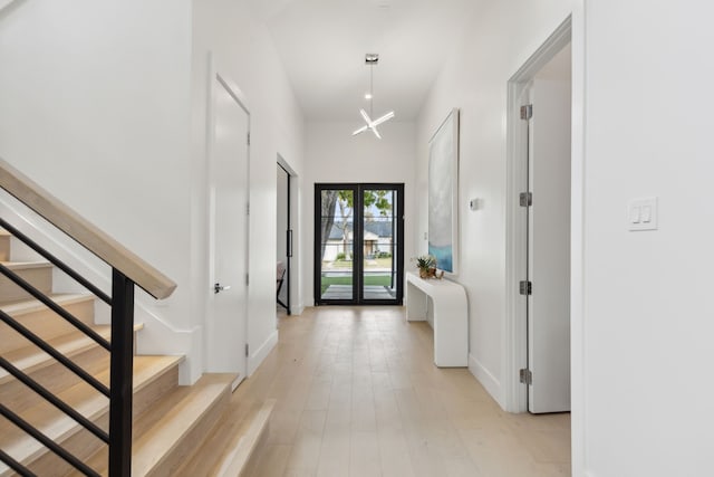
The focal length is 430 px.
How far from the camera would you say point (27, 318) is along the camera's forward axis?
1801mm

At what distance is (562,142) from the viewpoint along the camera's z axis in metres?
2.72

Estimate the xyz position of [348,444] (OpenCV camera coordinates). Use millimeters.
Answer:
(-46, 1126, 2334)

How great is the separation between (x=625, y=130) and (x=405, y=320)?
15.7ft

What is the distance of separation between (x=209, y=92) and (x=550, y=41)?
1.97m

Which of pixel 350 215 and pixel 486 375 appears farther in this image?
pixel 350 215

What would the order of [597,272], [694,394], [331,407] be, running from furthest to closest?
[331,407], [597,272], [694,394]

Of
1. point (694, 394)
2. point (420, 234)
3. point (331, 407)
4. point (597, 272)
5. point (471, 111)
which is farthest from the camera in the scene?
point (420, 234)

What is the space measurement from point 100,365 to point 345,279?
5.47 metres

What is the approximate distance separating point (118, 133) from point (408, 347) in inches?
132

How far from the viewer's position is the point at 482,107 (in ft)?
11.4

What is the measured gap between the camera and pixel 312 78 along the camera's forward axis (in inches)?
217

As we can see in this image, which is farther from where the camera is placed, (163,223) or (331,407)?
(331,407)

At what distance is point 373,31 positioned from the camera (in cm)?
425

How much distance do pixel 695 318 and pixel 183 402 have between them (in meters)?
2.10

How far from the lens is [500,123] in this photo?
9.87 feet

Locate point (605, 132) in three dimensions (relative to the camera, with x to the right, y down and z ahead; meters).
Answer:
(1.02, -0.43, 1.74)

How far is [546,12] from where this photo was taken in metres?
2.32

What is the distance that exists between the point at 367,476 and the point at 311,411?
0.85 metres

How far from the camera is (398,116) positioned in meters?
7.12

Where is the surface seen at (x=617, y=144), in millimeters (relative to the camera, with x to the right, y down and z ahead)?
(1020, -367, 1667)

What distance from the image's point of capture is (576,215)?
75.8 inches

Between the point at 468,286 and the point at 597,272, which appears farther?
the point at 468,286
